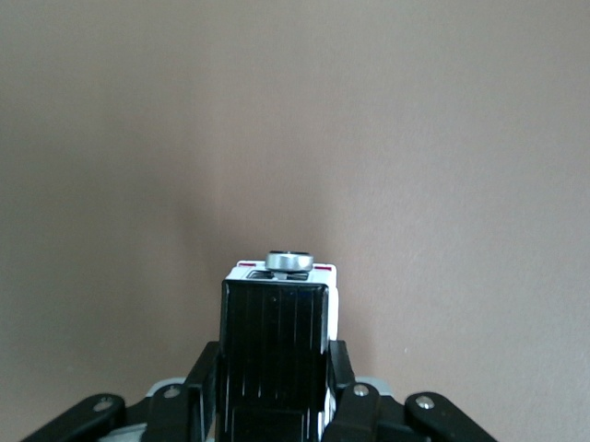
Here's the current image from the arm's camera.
Give the depth of the spot at (347, 181) relative to the camera. [centimetres] Write numbers in words.
nineteen centimetres
Distance of the spot at (323, 34) from the lens? [centimetres] Write numbers in words.
twenty centimetres
From the camera's point of view, is the spot at (251, 358) or the spot at (419, 376) farther away?
the spot at (419, 376)
what depth is the spot at (375, 98) at
[centimetres] Write numbers in words.
nineteen centimetres
What depth does the camera see the spot at (558, 231) at? [centimetres] Write numbers in words.
eighteen centimetres
What's the length of the vector from the spot at (558, 231) to the spot at (323, 34)? [centimetres] Write numbers in words.
sixteen centimetres
Depth estimate for the spot at (322, 135), please. [centimetres] Write numbers in words.
nineteen centimetres
